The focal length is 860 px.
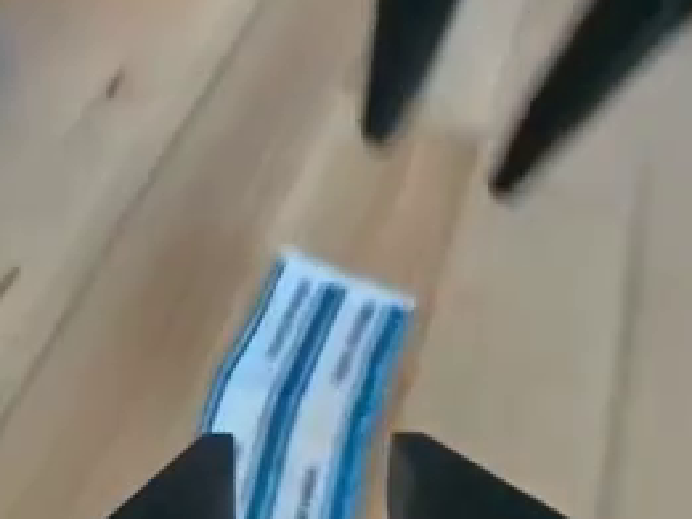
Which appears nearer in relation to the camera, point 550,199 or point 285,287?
point 285,287

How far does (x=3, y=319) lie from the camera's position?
190 mm

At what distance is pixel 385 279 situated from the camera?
0.720ft

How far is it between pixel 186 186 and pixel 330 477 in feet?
0.299

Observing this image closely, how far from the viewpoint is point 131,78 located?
25.4 cm

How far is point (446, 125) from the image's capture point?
265 mm

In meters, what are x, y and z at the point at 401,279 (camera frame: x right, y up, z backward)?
(0.013, -0.005, -0.221)

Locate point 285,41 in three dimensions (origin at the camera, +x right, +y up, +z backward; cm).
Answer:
(-2.0, 6.9, -28.0)

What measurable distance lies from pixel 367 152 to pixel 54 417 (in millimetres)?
119

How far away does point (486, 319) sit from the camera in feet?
0.712

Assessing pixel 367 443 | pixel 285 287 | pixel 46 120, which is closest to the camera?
pixel 367 443

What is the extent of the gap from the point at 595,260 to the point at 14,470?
0.156m

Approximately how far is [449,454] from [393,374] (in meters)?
0.100

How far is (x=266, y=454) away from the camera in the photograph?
0.180 meters

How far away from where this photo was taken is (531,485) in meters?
0.188

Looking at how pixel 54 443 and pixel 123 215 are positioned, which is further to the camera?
pixel 123 215

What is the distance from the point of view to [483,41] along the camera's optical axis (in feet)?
0.977

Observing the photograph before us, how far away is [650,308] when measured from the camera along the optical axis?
229 millimetres

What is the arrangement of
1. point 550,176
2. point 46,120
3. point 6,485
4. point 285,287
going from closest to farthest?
point 6,485 → point 285,287 → point 46,120 → point 550,176

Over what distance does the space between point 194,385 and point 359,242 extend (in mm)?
62

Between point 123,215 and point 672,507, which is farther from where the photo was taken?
point 123,215

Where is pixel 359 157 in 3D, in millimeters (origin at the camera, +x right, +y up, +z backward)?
(3, 28, -248)
